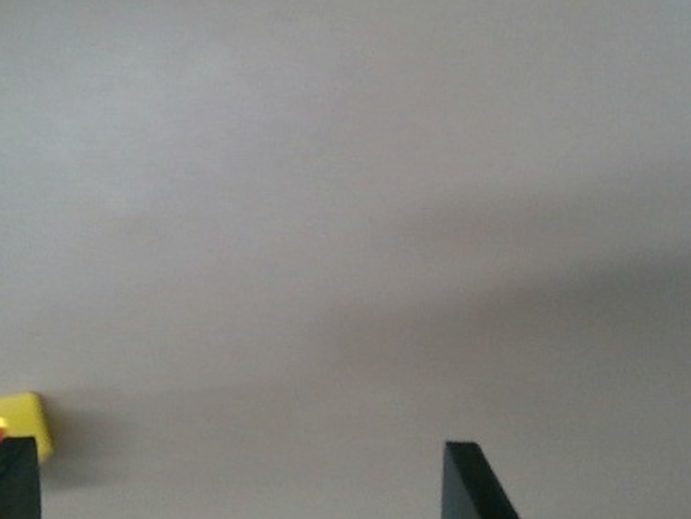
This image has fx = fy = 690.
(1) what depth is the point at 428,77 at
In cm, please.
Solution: 46.9
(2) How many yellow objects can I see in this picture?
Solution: There is one yellow object, partly cut off at the left edge.
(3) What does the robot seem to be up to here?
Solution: It may be about to pick something up or have just put it down, but the photo doesn't make the task clear.
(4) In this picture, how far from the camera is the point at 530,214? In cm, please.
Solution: 48.4
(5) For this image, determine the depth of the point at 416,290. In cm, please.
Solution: 49.7
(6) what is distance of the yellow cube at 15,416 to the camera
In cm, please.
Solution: 49.6
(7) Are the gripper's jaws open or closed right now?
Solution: The jaws are wide open.
